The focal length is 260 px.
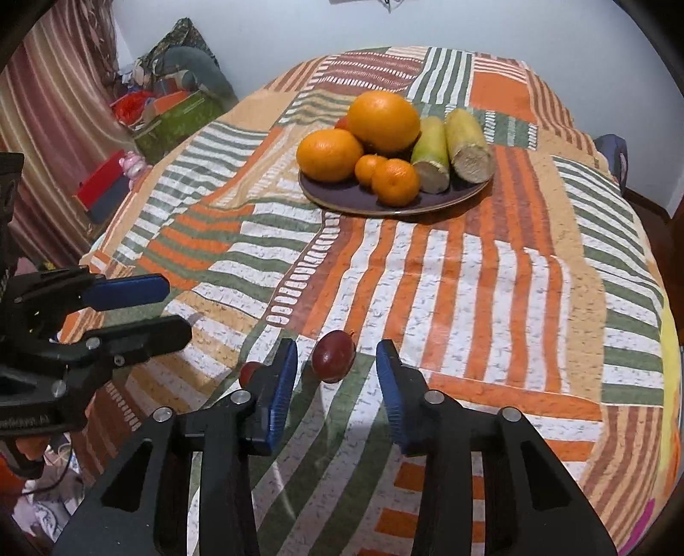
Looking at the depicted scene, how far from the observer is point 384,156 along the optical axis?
8.82 inches

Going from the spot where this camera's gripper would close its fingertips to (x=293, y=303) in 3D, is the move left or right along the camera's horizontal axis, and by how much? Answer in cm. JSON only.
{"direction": "left", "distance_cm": 2.7}

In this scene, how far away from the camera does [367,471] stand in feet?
0.312

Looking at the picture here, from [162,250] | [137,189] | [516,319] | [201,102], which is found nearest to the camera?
[516,319]

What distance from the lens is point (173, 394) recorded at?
13.4 centimetres

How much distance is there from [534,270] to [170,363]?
0.246 metres

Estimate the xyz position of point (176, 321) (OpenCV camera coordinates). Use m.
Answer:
(-0.071, 0.017, 0.103)

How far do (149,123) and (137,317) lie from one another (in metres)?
1.482

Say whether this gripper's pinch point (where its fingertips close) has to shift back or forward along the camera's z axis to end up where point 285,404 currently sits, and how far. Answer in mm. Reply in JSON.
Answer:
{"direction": "back", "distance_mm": 46}

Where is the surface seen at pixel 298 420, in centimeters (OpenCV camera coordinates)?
(-1.8, 7.0, 12.2)

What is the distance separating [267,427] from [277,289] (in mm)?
117

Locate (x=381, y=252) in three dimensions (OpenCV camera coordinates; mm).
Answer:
(32, -21, 172)

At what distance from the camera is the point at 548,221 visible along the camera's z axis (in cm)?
16.0

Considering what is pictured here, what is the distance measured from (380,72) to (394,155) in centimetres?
31.6

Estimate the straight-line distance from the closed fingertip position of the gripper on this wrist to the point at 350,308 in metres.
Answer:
0.036

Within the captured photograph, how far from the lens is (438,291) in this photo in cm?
14.7

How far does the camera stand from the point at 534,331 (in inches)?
4.71

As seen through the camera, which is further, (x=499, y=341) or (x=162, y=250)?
(x=162, y=250)

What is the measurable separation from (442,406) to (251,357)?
0.375 ft

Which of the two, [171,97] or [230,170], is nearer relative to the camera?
[230,170]

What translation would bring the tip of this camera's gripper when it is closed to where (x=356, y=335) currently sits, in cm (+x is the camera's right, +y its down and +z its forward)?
(1.1, -0.7, 1.6)

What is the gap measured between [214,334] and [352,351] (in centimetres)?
9.5

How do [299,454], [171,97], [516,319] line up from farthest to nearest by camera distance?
[171,97] → [516,319] → [299,454]

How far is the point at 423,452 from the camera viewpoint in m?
0.065

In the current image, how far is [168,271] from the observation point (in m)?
0.220

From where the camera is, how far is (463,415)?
66mm
